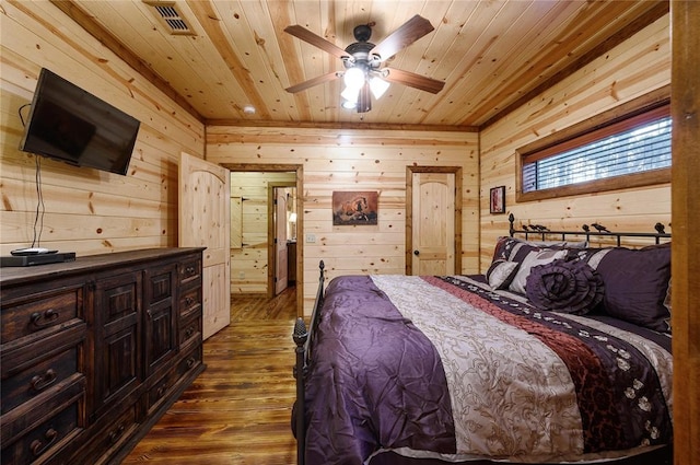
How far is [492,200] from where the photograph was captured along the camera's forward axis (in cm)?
356

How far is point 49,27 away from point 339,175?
8.95ft

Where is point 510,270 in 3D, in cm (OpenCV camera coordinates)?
(121, 29, 212)

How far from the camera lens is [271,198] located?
5.11 metres

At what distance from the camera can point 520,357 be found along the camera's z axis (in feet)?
3.56

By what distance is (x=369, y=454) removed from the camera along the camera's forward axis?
0.98 m

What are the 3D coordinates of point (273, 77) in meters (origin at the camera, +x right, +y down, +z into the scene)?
(-0.72, -1.48, 2.65)

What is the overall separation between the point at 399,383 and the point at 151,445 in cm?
163

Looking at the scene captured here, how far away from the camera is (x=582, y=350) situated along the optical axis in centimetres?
112

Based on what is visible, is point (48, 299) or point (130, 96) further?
point (130, 96)

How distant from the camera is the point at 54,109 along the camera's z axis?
1512 mm

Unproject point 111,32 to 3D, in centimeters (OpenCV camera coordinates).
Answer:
(-174, -146, 204)

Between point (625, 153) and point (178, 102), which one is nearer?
point (625, 153)

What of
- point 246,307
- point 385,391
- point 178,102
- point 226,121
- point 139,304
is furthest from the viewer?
point 246,307

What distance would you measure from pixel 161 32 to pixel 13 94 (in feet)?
3.28

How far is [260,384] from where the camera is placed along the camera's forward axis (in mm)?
2252

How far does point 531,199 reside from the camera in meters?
2.91

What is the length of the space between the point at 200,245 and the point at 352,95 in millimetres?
2222

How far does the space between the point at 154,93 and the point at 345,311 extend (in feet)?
8.98

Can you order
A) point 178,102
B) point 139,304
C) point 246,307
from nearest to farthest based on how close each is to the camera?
point 139,304 < point 178,102 < point 246,307

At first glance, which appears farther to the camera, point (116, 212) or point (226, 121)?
point (226, 121)

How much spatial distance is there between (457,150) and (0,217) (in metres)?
4.27

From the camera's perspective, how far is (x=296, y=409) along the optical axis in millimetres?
1066
